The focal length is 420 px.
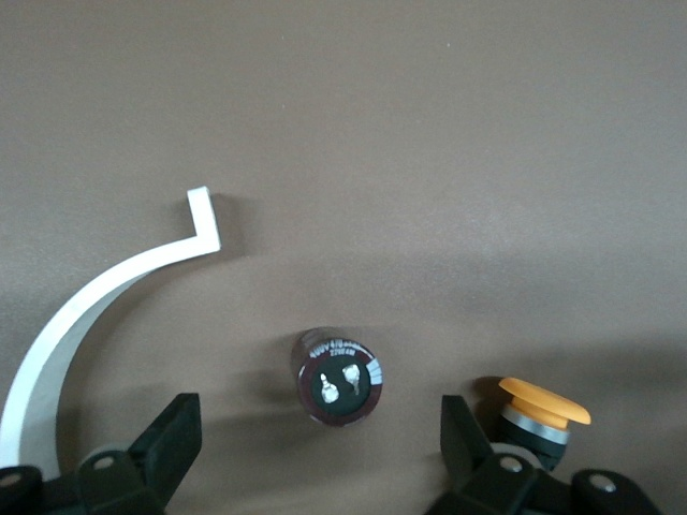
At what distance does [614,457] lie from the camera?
211 mm

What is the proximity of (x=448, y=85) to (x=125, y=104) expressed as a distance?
0.486 ft

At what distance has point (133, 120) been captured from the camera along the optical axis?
17.5 cm

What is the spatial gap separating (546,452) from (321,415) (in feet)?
0.328

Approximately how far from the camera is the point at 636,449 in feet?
0.701

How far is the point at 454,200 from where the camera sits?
0.660ft

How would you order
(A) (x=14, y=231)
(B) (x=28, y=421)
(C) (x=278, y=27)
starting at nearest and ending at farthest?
(B) (x=28, y=421)
(A) (x=14, y=231)
(C) (x=278, y=27)

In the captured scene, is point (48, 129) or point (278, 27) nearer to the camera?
point (48, 129)

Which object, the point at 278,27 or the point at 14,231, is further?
the point at 278,27

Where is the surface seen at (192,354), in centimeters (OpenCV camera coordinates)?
(-6.5, 3.9, 17.5)

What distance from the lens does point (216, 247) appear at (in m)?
0.155

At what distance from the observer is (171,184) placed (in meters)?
0.177

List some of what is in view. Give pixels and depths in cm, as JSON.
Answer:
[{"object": "capacitor", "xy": [340, 379], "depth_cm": 14.2}]

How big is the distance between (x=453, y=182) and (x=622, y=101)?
0.363 feet

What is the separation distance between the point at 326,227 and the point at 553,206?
0.386 feet

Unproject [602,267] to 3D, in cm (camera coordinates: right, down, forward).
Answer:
(13.3, 0.3, 21.5)

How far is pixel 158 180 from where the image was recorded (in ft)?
0.577

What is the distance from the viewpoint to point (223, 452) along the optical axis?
0.175 meters
